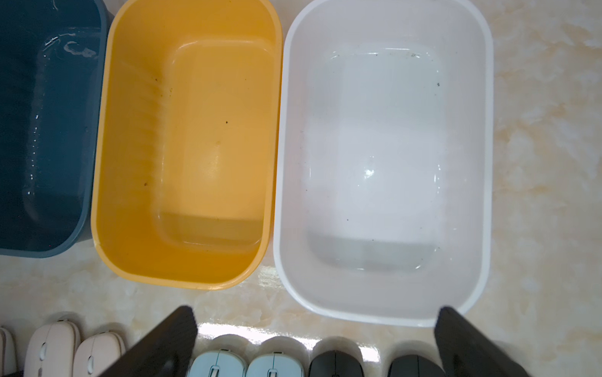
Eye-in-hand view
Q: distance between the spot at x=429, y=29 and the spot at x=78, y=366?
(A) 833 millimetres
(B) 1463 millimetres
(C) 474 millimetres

(C) 474 millimetres

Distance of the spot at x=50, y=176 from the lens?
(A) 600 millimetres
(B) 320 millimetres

(B) 320 millimetres

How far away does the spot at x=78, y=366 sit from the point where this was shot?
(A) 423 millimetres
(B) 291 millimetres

(B) 291 millimetres

